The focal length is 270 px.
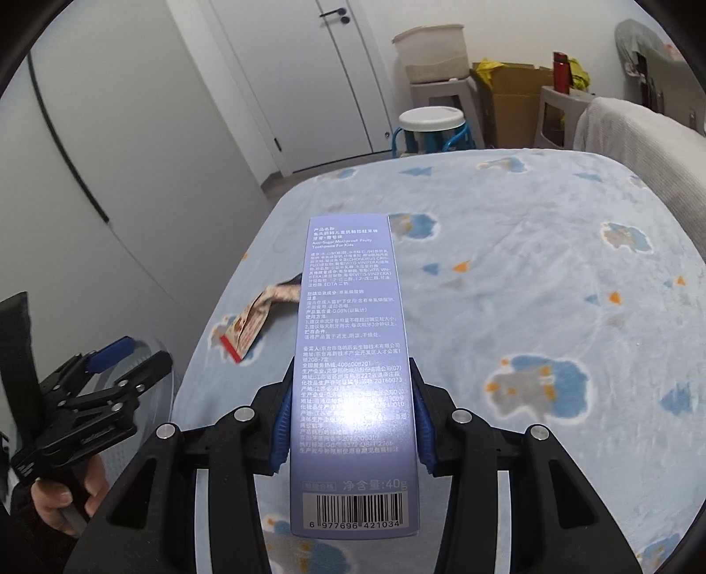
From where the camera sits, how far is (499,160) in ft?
1.171

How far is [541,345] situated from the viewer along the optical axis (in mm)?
171

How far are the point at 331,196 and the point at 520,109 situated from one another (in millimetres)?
1178

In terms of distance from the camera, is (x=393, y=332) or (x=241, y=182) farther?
(x=241, y=182)

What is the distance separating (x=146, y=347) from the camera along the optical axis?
1.056ft

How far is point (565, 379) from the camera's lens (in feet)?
0.484

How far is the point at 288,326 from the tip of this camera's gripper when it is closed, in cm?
15.1

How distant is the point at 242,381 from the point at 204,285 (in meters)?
0.534

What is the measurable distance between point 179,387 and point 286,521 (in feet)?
0.722

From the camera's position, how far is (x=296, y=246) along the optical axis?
1.159ft

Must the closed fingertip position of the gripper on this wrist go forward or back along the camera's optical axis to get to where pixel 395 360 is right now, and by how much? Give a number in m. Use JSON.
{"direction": "back", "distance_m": 0.032}

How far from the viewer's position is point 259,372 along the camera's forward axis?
0.239m

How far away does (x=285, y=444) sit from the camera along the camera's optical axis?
7.8 centimetres

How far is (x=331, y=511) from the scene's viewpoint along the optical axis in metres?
0.064

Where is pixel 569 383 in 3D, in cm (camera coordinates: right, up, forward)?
(15.9, -6.5, 14.4)

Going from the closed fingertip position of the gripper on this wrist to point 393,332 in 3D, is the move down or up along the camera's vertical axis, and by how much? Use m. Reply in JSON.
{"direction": "up", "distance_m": 0.022}

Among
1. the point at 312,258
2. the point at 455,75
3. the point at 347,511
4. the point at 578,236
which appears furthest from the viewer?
the point at 455,75

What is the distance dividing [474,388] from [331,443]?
133 mm

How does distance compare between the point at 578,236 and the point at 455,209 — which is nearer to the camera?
the point at 578,236

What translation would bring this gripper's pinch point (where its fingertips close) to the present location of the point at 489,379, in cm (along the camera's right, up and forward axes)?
(9.7, -2.4, 4.3)

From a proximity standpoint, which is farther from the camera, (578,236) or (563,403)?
(578,236)

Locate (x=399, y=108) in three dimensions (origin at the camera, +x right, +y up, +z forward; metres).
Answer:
(0.271, 1.116, 1.319)

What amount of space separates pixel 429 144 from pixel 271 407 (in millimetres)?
1039

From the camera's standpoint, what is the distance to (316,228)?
13.4 cm

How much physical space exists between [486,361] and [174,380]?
33.4 centimetres

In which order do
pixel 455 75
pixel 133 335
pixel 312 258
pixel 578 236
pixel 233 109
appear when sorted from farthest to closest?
pixel 233 109 → pixel 455 75 → pixel 133 335 → pixel 578 236 → pixel 312 258

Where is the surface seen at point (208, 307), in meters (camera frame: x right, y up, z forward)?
(-0.403, -0.031, 0.677)
